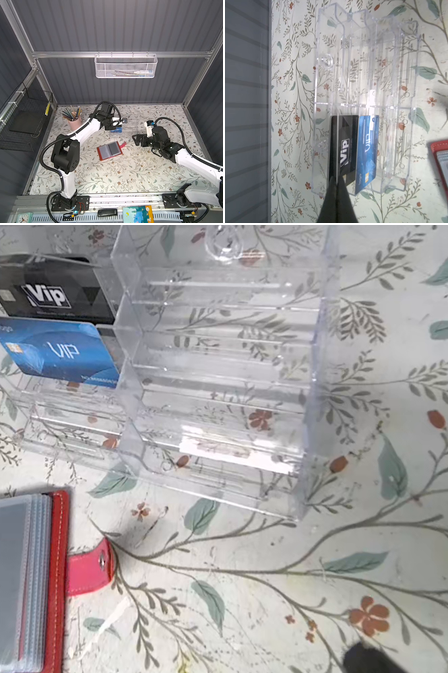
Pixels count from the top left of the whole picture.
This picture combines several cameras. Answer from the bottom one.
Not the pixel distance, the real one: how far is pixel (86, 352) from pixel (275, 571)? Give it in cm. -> 14.8 cm
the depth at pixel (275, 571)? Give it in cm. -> 24.4 cm
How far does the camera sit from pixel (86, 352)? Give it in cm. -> 24.3 cm
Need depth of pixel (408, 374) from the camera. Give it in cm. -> 26.3 cm
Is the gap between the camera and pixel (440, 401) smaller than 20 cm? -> no
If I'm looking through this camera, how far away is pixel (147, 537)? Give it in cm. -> 26.4 cm
